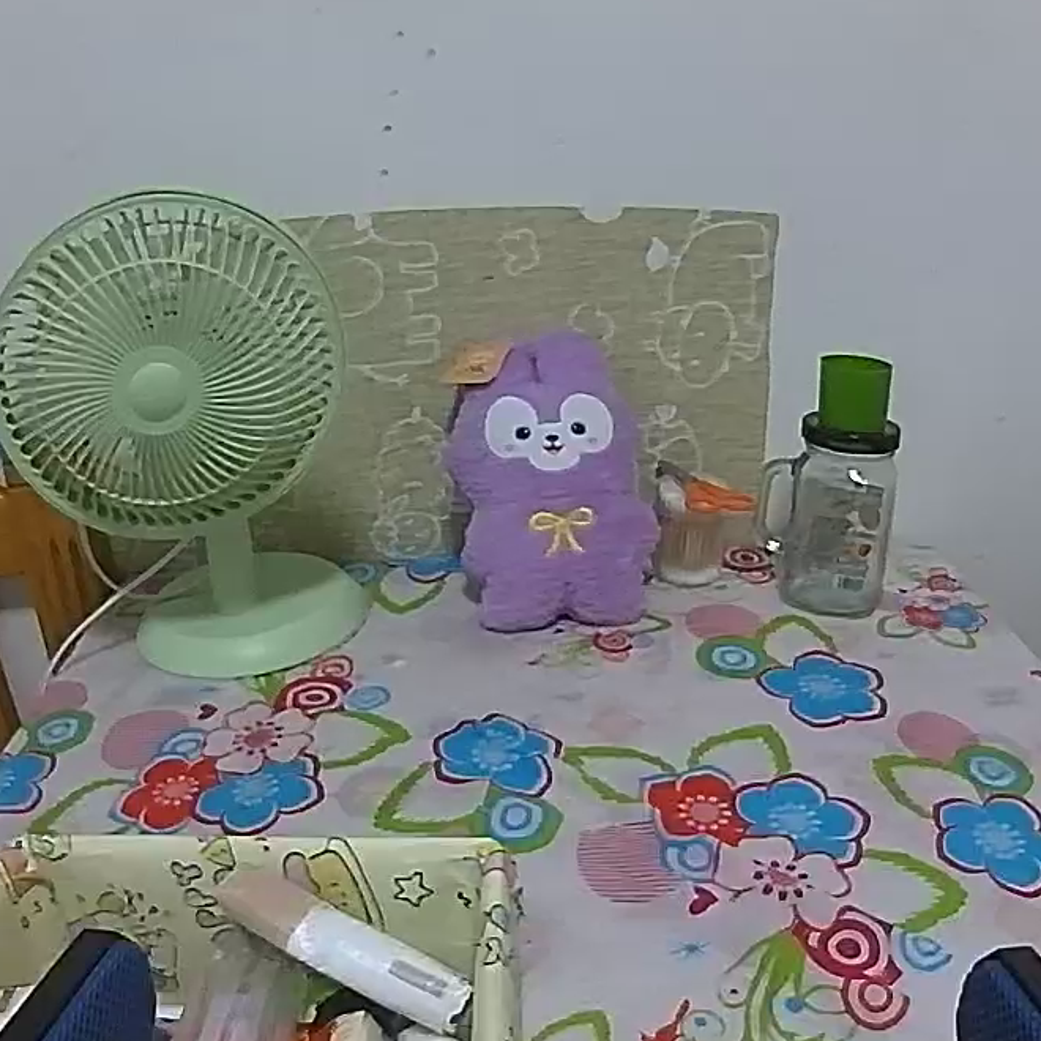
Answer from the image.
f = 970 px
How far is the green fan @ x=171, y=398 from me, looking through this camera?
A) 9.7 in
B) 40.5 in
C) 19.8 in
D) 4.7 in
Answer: C
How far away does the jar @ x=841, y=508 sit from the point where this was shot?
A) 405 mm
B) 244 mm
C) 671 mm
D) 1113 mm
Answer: C
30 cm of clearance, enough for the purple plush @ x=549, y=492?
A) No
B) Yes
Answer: B
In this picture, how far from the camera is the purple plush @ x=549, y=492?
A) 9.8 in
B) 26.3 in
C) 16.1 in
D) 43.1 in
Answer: B
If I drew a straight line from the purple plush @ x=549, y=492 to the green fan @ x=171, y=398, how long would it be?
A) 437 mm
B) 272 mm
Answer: B
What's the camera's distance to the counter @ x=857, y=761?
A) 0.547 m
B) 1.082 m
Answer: A
